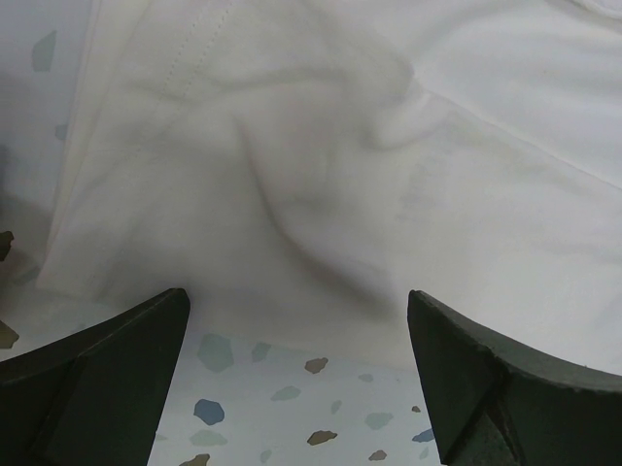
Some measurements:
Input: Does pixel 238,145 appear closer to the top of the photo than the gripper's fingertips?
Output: yes
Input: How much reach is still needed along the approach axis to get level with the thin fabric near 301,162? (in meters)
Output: 0.038
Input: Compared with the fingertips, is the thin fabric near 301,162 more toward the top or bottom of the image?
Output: top
